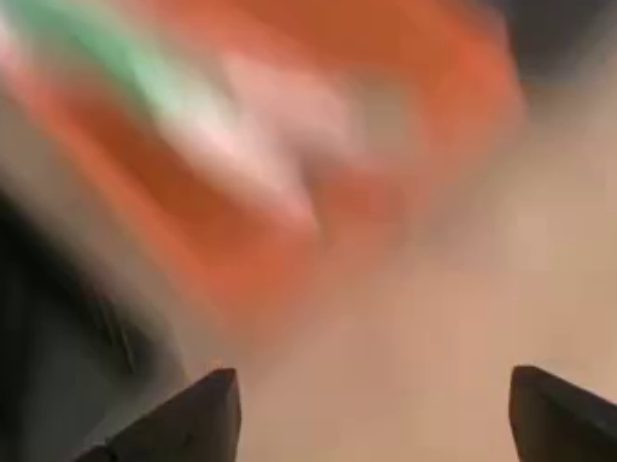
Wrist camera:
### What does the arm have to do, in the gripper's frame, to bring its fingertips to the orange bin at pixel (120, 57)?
Move the gripper 65 millimetres left, 58 millimetres up and 81 millimetres forward.

